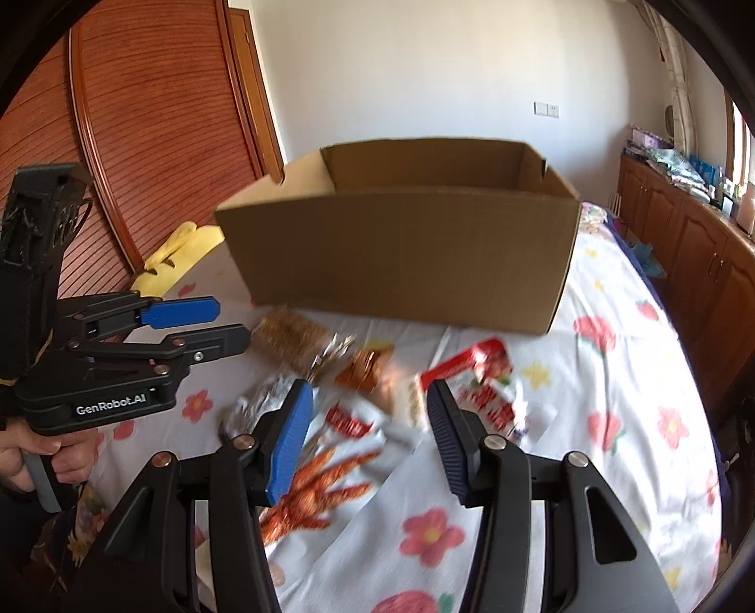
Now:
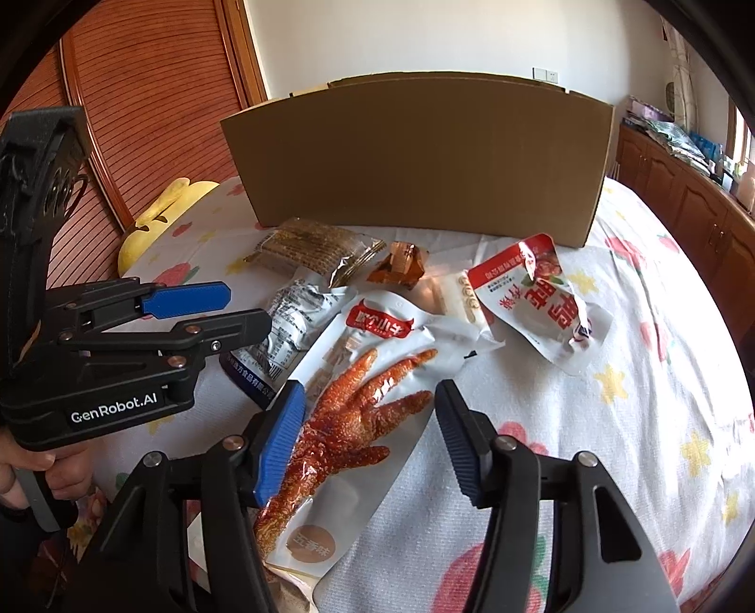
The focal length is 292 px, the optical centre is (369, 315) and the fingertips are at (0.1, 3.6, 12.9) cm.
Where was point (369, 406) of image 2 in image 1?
[321, 490]
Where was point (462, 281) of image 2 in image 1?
[412, 387]
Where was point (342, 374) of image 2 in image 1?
[308, 462]
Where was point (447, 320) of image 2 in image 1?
[396, 424]
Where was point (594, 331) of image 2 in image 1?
[531, 431]
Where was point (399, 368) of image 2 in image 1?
[348, 464]
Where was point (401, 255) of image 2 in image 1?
[361, 363]
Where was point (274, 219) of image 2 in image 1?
[266, 298]
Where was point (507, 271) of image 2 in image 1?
[457, 373]
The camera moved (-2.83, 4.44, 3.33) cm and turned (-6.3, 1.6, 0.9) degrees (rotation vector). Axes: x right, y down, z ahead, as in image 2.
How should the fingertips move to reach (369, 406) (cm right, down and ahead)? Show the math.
In image 1: (321, 490)
Lens distortion: too large to triangulate
Depth ~ 11.0 cm
Right of the camera ~ 0.0 cm
Down from the camera ~ 3.6 cm
Offset = (right, down, depth) - fingertips = (0.0, 3.6, 11.0) - (0.1, 3.6, 12.9) = (-0.1, 0.0, -1.9) cm
Would the fingertips close on that exact spot? yes
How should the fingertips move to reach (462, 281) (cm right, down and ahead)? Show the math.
In image 1: (412, 387)
Lens distortion: small
Corrected for the turn = (412, 387) rotated by (6.3, -1.6, -0.9) degrees = (404, 353)
Shift in y = 353 - 281 = 72 px
Pixels from centre = 353 - 315 = 38 px
Depth = (focal length * move down - pixels from centre * move ahead) / shift = (292 * 4.44 - 38 * 3.33) / 72 = (1296.48 - 126.54) / 72 = 1169.94 / 72 = 16.2 cm
Right of the camera ~ 5.4 cm
Down from the camera ~ -2.0 cm
Offset = (right, down, depth) - fingertips = (5.4, -2.0, 16.2) - (0.1, 3.6, 12.9) = (5.3, -5.6, 3.3) cm
Would the fingertips close on that exact spot? no
